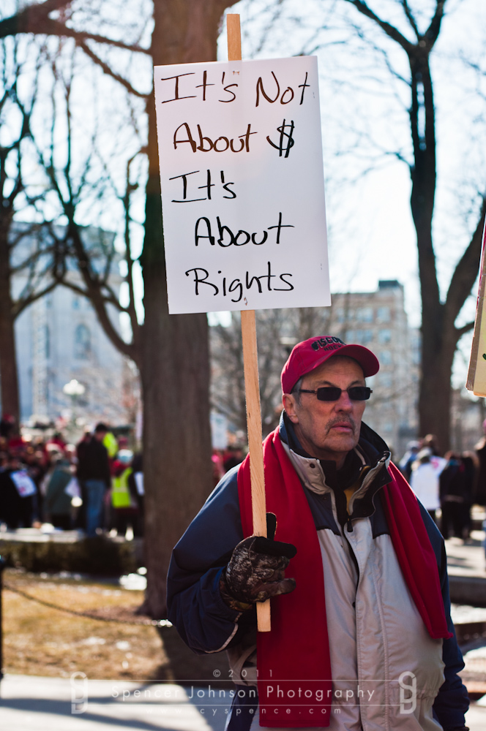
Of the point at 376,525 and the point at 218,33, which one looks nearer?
the point at 376,525

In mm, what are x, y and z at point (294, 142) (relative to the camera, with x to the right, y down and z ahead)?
(166, -721, 2674)

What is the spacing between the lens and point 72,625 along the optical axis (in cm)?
795

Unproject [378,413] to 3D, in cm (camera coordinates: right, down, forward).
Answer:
(903, 321, 5550)

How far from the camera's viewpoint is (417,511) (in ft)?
8.60

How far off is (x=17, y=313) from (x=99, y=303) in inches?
287

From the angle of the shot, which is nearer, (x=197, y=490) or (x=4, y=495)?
(x=197, y=490)

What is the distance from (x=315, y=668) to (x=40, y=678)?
4.41m

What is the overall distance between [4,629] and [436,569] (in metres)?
6.47

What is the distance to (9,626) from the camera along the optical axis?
8062mm

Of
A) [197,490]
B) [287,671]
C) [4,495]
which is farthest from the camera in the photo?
[4,495]

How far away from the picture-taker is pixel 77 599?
9250 mm

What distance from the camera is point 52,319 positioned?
246 ft

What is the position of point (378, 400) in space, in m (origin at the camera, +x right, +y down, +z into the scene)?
(5.45, 1.39, 33.28)

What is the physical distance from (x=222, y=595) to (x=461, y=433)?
59140 mm

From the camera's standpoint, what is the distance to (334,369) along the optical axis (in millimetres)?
2695

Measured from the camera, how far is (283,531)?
245cm

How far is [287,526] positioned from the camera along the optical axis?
245 cm

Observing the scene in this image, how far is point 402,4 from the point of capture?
14844mm

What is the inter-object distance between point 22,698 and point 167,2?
631cm

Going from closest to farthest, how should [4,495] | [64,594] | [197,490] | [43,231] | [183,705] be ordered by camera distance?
[183,705], [197,490], [64,594], [4,495], [43,231]

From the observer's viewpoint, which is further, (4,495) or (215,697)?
(4,495)

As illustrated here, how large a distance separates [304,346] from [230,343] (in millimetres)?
24052
